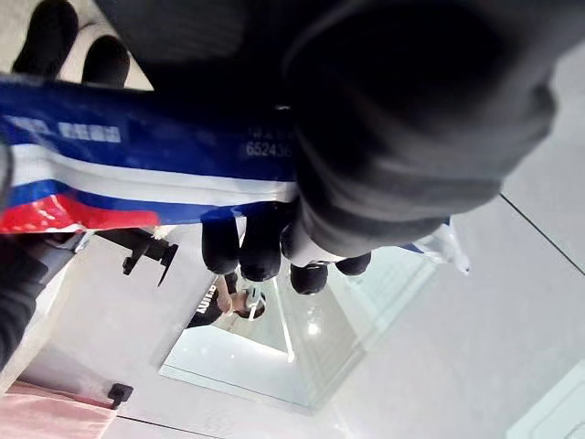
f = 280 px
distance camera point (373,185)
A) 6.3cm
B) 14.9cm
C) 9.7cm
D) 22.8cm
A
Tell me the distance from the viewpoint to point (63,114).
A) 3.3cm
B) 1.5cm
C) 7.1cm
C
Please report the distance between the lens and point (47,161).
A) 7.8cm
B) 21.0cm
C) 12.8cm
A
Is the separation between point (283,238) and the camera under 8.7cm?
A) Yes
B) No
B
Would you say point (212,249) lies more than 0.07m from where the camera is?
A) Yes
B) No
A
